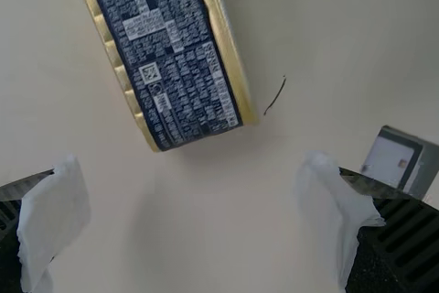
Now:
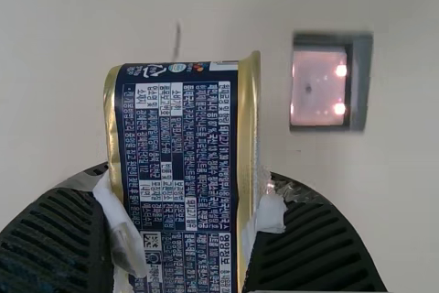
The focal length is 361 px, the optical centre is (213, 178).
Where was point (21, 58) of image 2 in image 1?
hidden
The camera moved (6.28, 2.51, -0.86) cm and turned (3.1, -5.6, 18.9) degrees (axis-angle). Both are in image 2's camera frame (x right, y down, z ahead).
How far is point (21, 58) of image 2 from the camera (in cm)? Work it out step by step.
Match in image 1: hidden, so can't triangulate
Estimated depth ≈ 20.7 cm
